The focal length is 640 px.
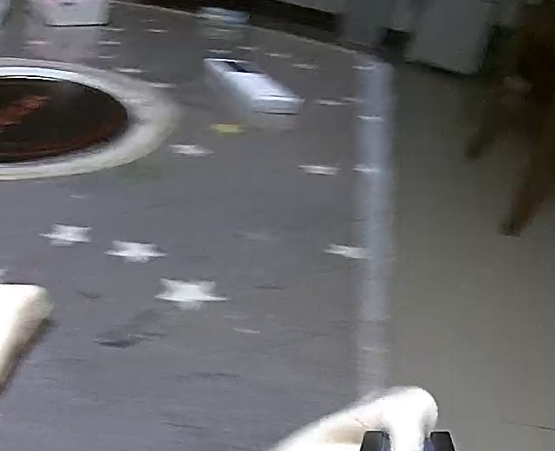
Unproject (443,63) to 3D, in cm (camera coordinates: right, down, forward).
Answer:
(115.6, -118.3, 443.1)

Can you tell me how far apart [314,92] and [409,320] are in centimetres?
94.3

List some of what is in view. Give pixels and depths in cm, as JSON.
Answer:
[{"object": "dark round inset", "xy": [15, 119], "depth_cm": 55.9}]

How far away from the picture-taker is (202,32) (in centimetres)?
96.6

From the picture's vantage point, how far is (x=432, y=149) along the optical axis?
9.395 feet

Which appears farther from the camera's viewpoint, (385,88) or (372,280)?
(385,88)

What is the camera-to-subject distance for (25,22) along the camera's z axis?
2.809ft

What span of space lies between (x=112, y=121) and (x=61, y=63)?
0.618ft

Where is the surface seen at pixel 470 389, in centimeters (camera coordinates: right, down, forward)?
(43.7, 37.6, 139.2)

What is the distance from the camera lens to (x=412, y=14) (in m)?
4.59

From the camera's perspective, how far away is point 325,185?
21.31 inches

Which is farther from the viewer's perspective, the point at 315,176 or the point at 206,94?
the point at 206,94

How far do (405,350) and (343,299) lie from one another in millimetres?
1152

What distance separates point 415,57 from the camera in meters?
4.44

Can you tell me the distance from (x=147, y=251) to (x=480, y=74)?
4541mm

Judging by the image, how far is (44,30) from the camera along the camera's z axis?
832 mm

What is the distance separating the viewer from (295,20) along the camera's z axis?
15.845 feet

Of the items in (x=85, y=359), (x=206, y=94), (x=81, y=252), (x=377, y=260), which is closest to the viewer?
(x=85, y=359)
